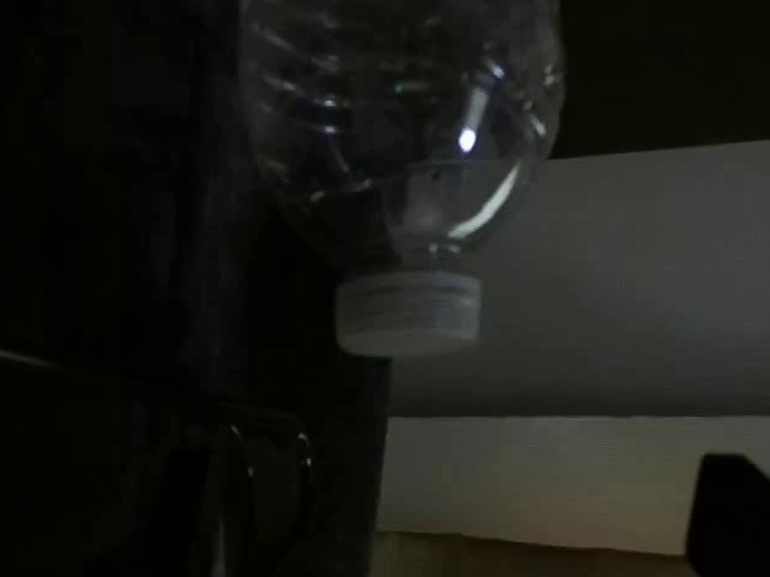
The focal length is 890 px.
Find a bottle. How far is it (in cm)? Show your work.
Location: (406, 97)
Edge pixels: (249, 149), (551, 149)
Span in the image = 551 - 249 = 302 px
Physical span ≈ 5.7 cm
Distance from the camera = focal length * physical span / span in the image = 890 * 5.7 / 302 = 16.8 cm
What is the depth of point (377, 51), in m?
0.16
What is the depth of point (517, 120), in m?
0.16
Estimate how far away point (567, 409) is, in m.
0.77
